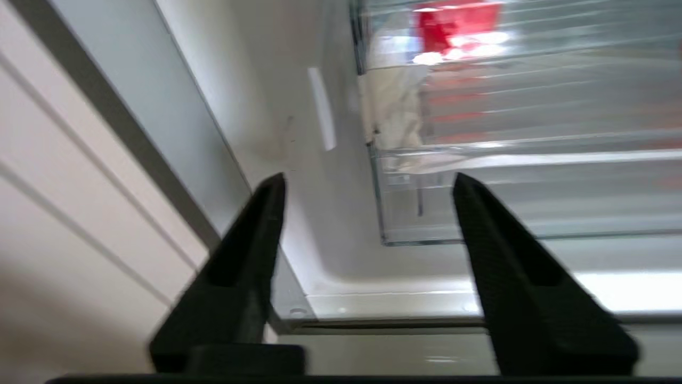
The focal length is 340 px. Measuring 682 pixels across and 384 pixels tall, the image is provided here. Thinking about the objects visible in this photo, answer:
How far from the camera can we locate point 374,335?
23.0cm

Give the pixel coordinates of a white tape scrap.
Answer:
[323,110]

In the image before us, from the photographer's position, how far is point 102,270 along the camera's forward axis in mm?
244

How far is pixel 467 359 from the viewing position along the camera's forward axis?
0.702ft

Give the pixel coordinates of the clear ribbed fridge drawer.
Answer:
[505, 166]

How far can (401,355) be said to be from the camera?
0.22 meters

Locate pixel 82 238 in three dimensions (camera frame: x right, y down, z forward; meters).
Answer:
(-0.162, 0.029, 0.215)

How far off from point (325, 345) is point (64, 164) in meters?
0.19

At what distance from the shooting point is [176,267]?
0.777ft

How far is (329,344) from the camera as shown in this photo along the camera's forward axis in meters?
0.24

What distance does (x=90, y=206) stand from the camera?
0.625 feet

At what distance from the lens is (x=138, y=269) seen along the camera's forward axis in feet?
0.79

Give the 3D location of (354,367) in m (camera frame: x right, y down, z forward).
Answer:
(0.009, 0.115, 0.224)
